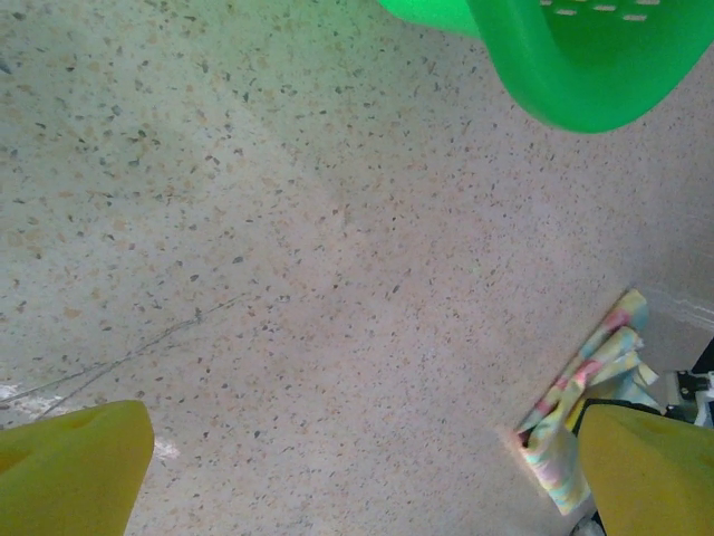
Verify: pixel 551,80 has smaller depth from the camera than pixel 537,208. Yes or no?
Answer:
Yes.
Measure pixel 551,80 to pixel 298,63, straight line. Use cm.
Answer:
It's about 9.8 centimeters.
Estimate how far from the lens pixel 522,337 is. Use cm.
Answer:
Depth: 34.7 centimeters.
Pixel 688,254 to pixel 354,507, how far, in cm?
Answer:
Roughly 48.8 centimeters in a straight line.
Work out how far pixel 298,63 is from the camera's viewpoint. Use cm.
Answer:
Depth: 16.6 centimeters.
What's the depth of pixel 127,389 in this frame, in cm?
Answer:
Estimated at 17.3 centimeters.
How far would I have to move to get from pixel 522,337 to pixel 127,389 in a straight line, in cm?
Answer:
That's roughly 28.4 centimeters.
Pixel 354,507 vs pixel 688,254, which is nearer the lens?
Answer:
The nearer one is pixel 354,507.
